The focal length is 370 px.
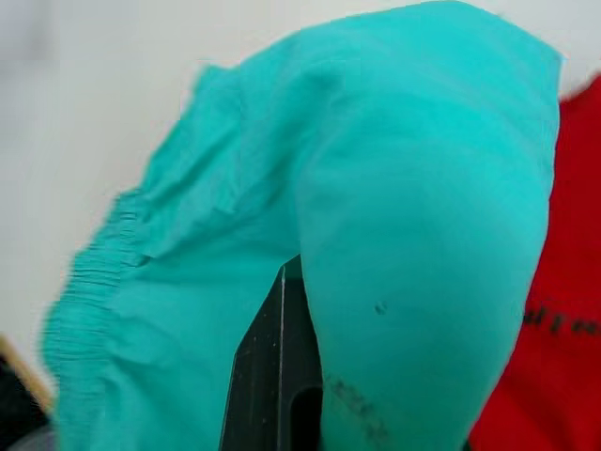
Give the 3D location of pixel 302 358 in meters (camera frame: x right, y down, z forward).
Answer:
(0.000, 0.023, 0.062)

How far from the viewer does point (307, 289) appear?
72 millimetres

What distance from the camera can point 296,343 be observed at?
0.064 m

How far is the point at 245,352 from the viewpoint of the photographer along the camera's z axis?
0.228 feet

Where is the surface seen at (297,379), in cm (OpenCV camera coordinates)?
(-0.1, 2.5, 5.9)

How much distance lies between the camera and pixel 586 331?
13.6 cm

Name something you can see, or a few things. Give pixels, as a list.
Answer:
- shorts (394, 188)

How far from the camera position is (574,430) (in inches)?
5.08

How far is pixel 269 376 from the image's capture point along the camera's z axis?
0.201 feet

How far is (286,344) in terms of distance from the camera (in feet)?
0.209

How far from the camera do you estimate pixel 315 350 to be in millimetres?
63
